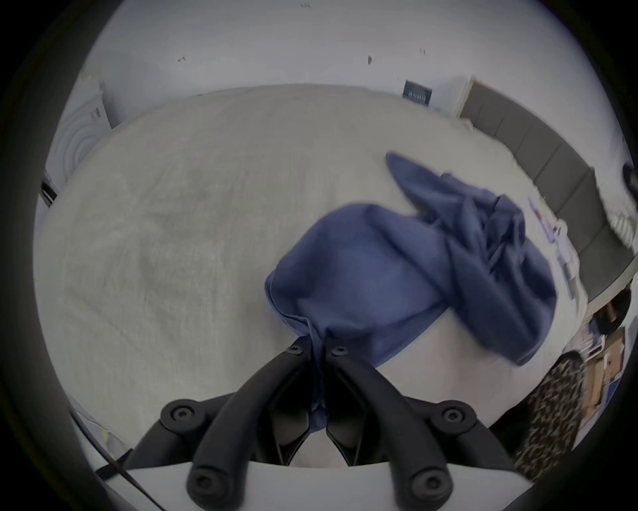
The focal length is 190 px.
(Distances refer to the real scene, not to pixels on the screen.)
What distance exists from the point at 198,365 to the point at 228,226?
12.7 centimetres

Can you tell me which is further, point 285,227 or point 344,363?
point 285,227

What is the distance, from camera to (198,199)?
0.600 ft

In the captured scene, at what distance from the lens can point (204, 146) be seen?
24.4cm

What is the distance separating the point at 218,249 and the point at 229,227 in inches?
0.98

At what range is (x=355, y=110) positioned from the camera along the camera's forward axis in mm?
381

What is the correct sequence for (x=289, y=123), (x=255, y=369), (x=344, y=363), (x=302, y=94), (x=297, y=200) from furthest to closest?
(x=302, y=94) > (x=289, y=123) > (x=297, y=200) > (x=255, y=369) > (x=344, y=363)

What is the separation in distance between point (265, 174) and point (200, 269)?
5.36 inches

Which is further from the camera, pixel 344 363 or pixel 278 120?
pixel 278 120

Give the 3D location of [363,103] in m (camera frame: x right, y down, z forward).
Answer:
(0.133, -0.459, 0.437)

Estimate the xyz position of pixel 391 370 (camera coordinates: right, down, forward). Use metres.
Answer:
(0.057, 0.090, 0.124)

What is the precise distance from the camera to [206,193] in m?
0.188

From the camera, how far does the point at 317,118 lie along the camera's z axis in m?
0.318

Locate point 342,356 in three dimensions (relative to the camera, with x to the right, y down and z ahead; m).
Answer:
(0.011, 0.048, 0.081)

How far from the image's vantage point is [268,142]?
25.1 cm

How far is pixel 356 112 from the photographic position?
372 millimetres

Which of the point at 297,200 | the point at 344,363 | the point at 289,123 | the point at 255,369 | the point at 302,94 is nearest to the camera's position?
the point at 344,363

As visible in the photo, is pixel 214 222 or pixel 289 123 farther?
pixel 289 123

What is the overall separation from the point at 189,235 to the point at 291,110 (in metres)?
0.366

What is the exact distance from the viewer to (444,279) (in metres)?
0.154

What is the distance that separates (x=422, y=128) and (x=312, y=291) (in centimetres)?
53.4

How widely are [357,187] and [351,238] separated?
3.39 inches

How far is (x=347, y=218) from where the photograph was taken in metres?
0.164
